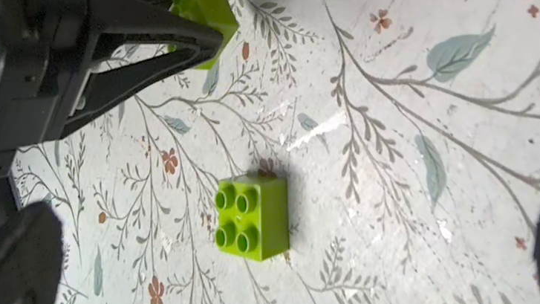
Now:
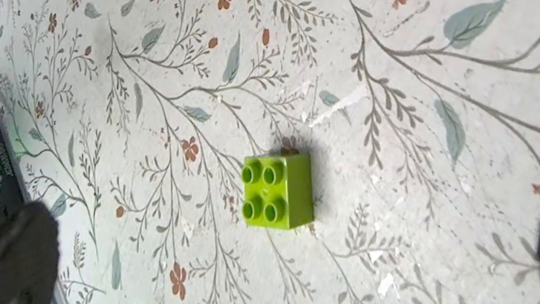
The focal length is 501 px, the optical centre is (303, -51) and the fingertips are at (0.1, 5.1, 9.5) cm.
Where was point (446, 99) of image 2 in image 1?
[427, 136]
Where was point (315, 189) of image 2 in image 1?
[291, 216]
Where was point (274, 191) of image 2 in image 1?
[247, 220]
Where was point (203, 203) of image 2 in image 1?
[182, 218]
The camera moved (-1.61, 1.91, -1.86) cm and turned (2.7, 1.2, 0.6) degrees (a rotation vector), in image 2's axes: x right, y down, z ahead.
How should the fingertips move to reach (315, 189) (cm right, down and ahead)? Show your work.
In image 1: (291, 216)
Lens distortion: small
Without the rotation = (291, 216) rotated by (-2.7, -1.2, -0.6) degrees = (283, 247)
Disparity in y = 247 − 189 = 58 px
Pixels from centre = 247 − (-51) = 298 px
Depth = (focal length × move down − pixels from centre × move ahead) ÷ disparity = (501 × 1.91 − 298 × (-1.86)) ÷ 58 = (956.91 − (-554.28)) ÷ 58 = 1511.19 ÷ 58 = 26.1 cm
Right of the camera ≈ 0.6 cm
Down from the camera ≈ 11.6 cm
Offset = (right, down, depth) − fingertips = (0.6, 11.6, 26.1) − (0.1, 5.1, 9.5) = (0.5, 6.5, 16.6) cm
If I closed now, would that point be between the fingertips? no
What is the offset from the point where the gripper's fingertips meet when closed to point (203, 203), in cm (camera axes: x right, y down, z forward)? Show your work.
In image 1: (182, 218)
Lens distortion: small
Without the rotation = (182, 218) rotated by (-2.7, -1.2, -0.6) degrees = (170, 252)
Disparity in y = 252 − 203 = 49 px
Pixels from centre = 252 − (-51) = 303 px
Depth = (focal length × move down − pixels from centre × move ahead) ÷ disparity = (501 × 1.91 − 303 × (-1.86)) ÷ 49 = (956.91 − (-563.58)) ÷ 49 = 1520.49 ÷ 49 = 31.0 cm
Right of the camera ≈ -6.2 cm
Down from the camera ≈ 14.7 cm
Offset = (right, down, depth) − fingertips = (-6.2, 14.7, 31.0) − (0.1, 5.1, 9.5) = (-6.3, 9.6, 21.5) cm
If I closed now, would that point be between the fingertips? no
